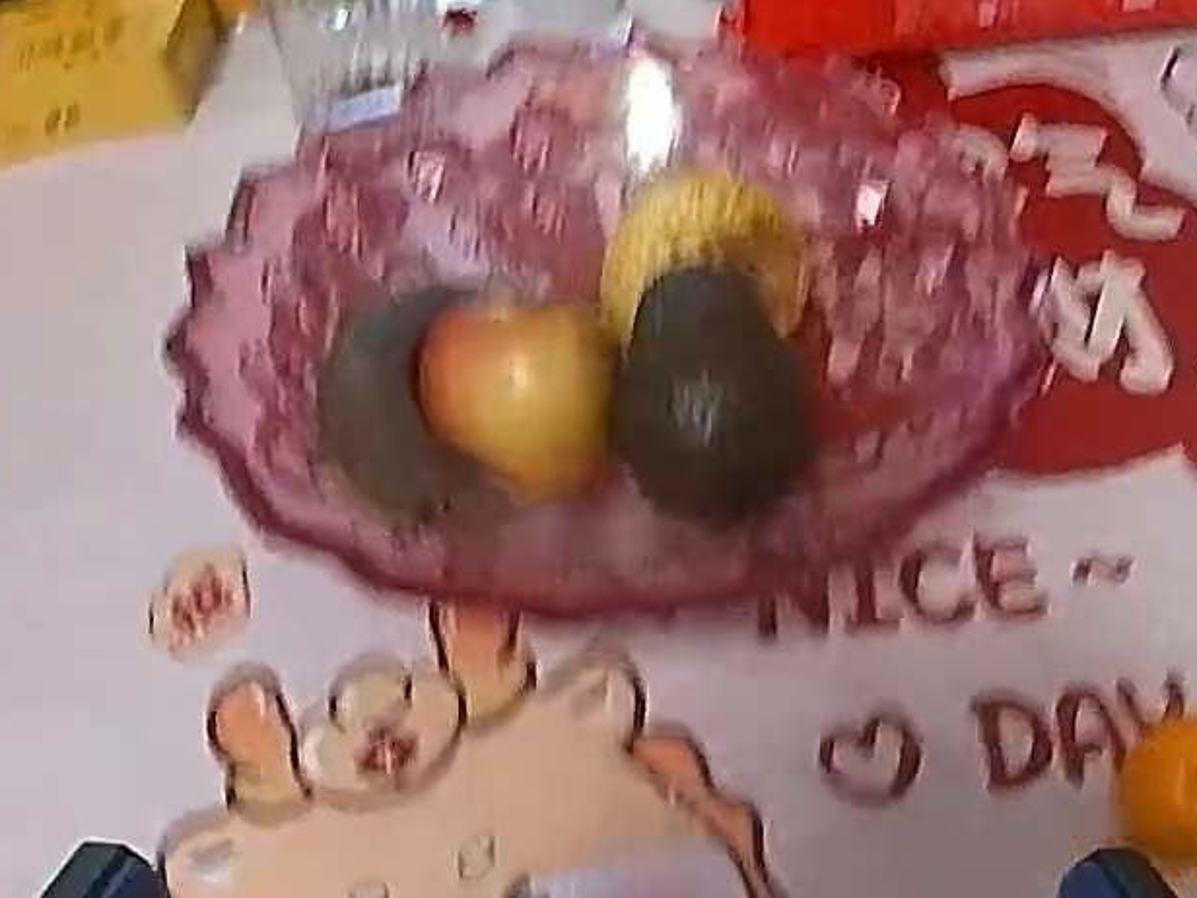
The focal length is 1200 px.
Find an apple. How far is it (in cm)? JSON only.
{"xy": [517, 387], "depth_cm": 34.0}
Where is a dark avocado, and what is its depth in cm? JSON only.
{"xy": [712, 407], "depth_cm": 32.6}
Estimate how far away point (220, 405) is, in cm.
34.1
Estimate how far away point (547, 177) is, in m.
0.453
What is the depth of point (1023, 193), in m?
0.482
